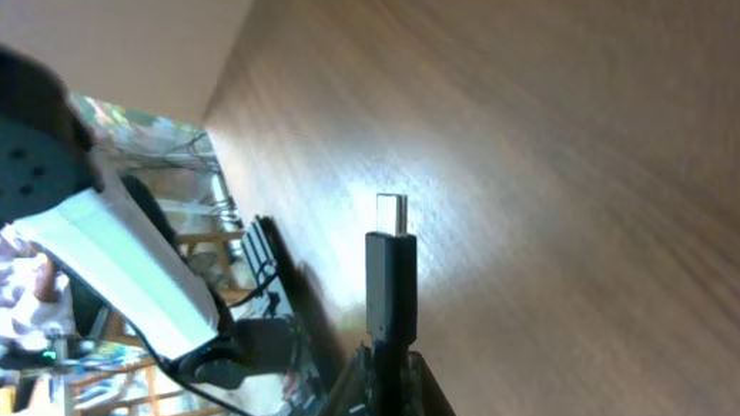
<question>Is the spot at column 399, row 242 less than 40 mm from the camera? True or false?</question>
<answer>false</answer>
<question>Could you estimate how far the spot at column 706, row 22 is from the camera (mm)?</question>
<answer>286 mm.</answer>
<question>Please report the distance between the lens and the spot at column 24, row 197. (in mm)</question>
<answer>Close to 273 mm.</answer>
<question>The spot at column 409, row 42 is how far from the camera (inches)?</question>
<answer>I'd say 19.7 in.</answer>
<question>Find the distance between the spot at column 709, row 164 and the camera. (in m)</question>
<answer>Its depth is about 0.275 m.</answer>
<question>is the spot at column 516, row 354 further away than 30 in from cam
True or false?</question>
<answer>false</answer>
